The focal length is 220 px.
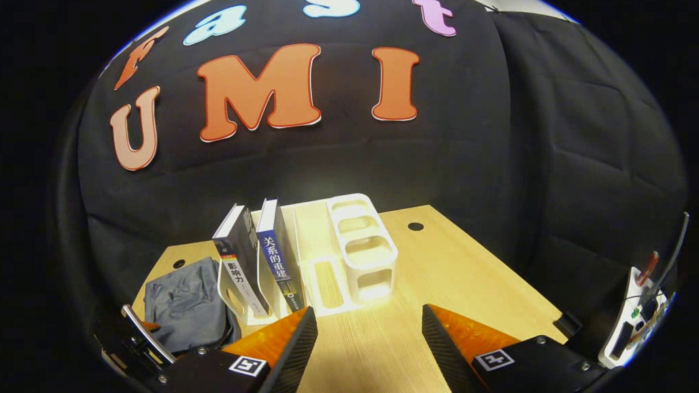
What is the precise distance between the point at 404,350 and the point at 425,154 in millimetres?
642

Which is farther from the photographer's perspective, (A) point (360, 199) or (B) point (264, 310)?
(A) point (360, 199)

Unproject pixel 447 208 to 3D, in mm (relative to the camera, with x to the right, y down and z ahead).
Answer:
(400, 49, 829)

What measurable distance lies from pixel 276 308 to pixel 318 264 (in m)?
0.20

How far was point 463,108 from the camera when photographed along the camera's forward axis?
24.68 inches

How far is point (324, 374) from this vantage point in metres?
0.25

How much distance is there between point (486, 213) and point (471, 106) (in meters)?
0.55

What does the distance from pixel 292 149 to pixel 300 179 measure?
0.11 m

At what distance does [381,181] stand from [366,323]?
1.623 feet

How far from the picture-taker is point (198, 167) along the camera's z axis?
1.811 ft

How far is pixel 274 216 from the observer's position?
0.35 meters

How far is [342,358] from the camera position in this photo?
0.28 metres

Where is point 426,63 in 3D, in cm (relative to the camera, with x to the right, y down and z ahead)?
(23.1, -49.2, 53.8)

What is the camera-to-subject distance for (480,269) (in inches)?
17.85

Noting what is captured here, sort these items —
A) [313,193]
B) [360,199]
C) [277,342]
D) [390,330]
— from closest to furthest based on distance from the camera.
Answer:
[277,342] → [390,330] → [360,199] → [313,193]

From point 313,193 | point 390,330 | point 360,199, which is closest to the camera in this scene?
point 390,330

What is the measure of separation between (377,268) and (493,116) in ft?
2.57

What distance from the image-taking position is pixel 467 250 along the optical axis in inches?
21.15

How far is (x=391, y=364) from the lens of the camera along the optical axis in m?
0.26

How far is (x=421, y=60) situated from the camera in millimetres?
531

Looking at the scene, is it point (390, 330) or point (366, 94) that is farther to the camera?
point (366, 94)

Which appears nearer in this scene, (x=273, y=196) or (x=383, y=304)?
(x=383, y=304)

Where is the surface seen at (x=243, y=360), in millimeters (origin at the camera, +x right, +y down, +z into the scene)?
(-49, 78, 60)
